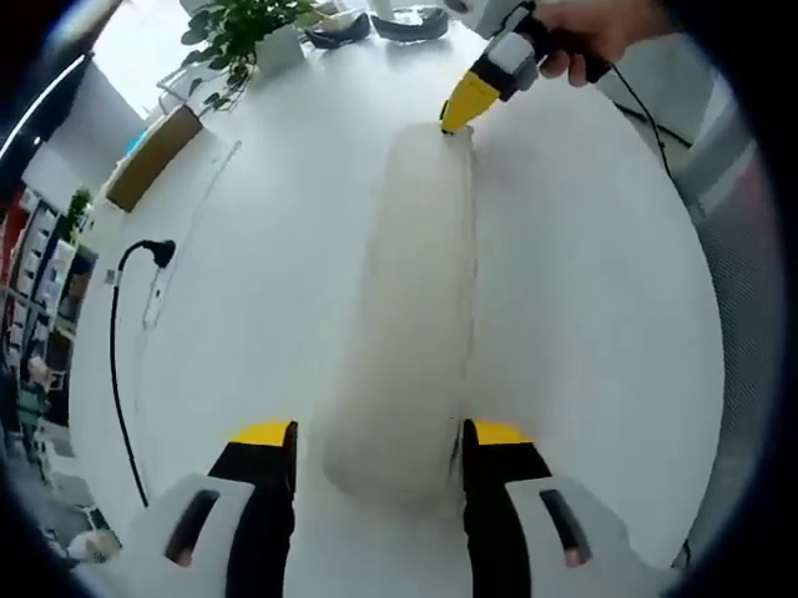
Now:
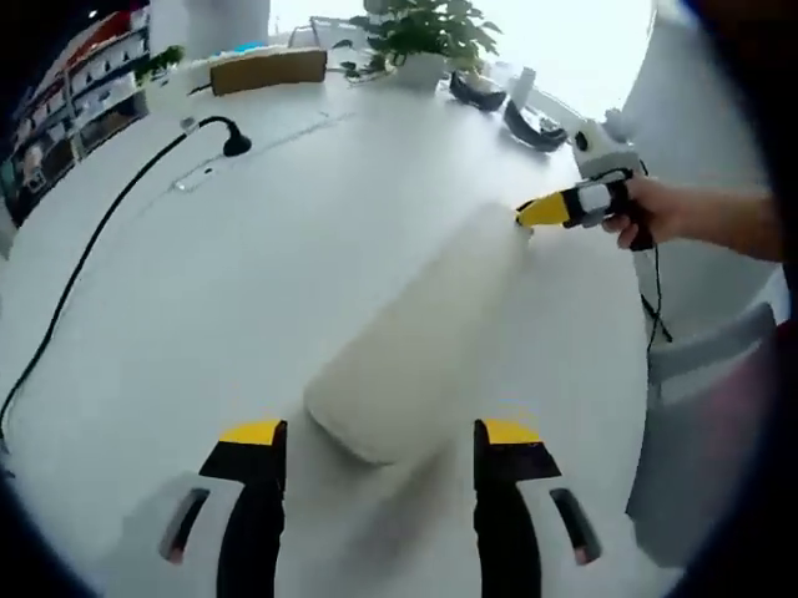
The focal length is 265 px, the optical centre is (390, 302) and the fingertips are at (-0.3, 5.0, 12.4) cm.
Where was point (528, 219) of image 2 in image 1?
[453, 123]
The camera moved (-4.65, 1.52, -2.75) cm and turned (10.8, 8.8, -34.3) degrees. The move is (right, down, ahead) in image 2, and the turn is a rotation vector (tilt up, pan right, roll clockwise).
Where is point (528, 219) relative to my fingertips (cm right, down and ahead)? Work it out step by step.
Match in image 1: (453, 123)
Lens distortion: too large to triangulate
Depth ≈ 21.3 cm
Right of the camera ≈ 12.7 cm
Down from the camera ≈ -7.6 cm
Offset = (right, down, depth) - fingertips = (12.7, -7.6, 21.3) - (-0.3, 5.0, 12.4) = (13.0, -12.6, 8.9) cm
Between the fingers? no
